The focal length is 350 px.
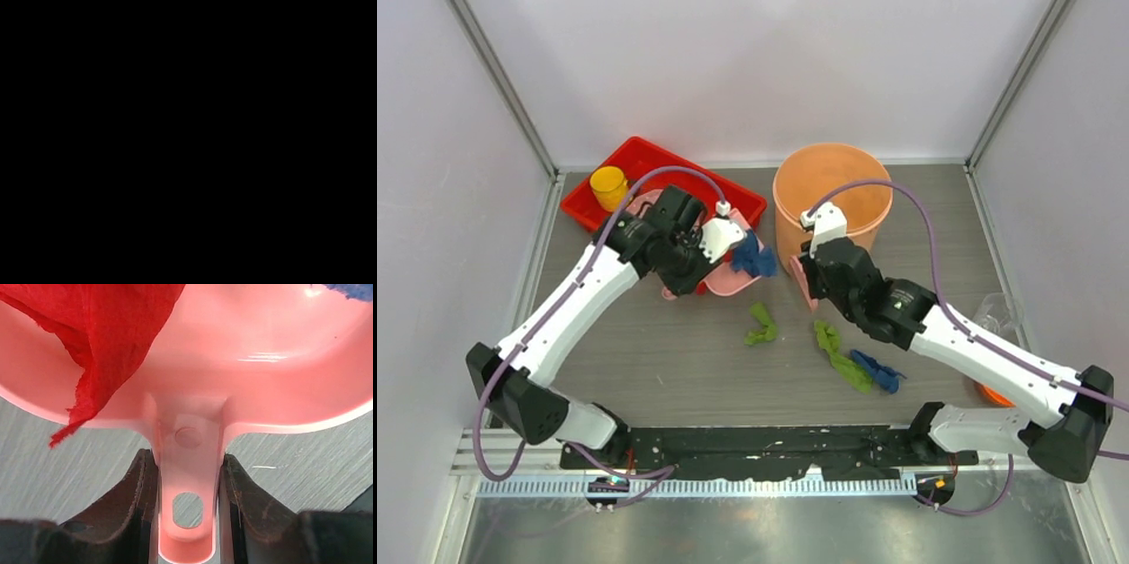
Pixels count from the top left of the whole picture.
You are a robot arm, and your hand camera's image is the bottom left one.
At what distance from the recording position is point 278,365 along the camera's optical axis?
13.1 cm

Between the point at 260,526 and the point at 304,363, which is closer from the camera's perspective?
the point at 260,526

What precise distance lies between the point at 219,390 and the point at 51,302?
0.06 metres

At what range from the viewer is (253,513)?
8.3 cm

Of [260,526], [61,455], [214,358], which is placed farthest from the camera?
[61,455]

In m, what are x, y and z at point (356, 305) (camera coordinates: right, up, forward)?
(0.057, 0.040, 0.116)

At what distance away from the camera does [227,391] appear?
12.5 cm

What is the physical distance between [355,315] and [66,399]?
4.05 inches

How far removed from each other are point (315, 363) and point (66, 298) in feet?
0.29

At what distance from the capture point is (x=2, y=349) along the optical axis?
114mm

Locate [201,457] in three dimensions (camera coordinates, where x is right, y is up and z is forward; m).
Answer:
(0.006, -0.012, 0.129)

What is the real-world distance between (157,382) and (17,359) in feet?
0.15

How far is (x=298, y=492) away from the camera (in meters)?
0.38

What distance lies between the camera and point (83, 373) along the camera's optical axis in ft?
0.41

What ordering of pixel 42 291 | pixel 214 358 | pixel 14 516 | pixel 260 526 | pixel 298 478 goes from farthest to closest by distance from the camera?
1. pixel 14 516
2. pixel 298 478
3. pixel 214 358
4. pixel 42 291
5. pixel 260 526

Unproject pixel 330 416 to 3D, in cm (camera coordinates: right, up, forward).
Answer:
(4.6, 0.2, 11.1)

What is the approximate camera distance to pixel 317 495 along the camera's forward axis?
0.38 m

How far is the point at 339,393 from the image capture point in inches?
4.51

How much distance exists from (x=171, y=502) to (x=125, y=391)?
47 mm

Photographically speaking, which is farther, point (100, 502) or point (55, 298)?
point (55, 298)

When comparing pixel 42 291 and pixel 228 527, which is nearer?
pixel 228 527

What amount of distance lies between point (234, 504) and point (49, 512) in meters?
0.41

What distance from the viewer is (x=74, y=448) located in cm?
39.8
